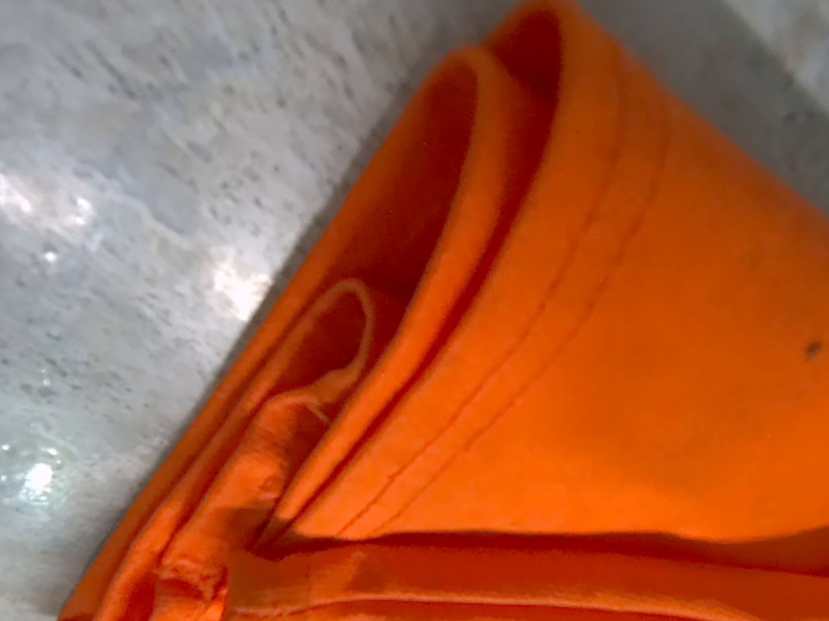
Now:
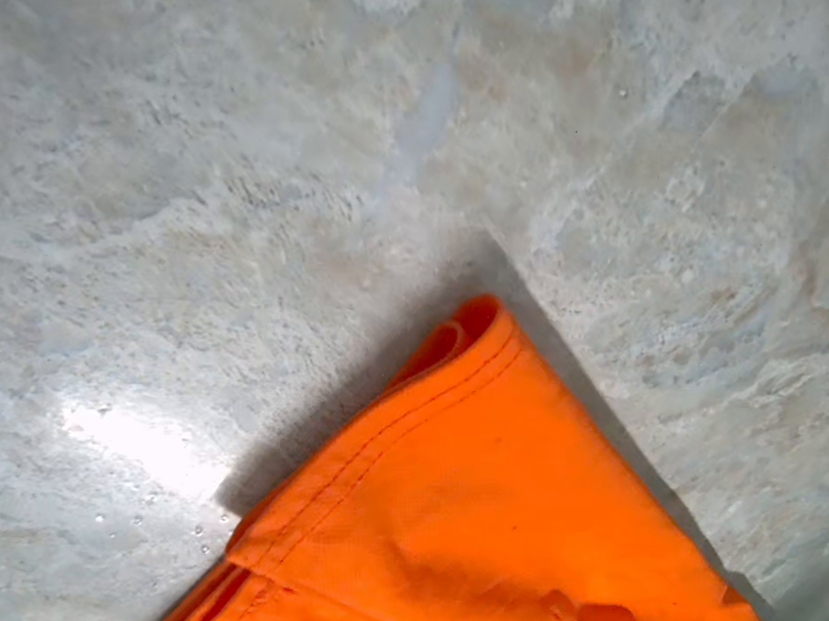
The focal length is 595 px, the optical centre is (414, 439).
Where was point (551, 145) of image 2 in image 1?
out of view
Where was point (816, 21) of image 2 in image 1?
out of view
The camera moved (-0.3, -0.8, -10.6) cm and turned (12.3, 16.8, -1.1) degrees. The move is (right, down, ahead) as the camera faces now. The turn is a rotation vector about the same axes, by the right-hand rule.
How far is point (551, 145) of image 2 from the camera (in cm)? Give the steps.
In image 1: out of view, so can't triangulate
Depth: about 16.2 cm
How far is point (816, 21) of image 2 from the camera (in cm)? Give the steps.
In image 1: out of view, so can't triangulate
Depth: about 17.0 cm
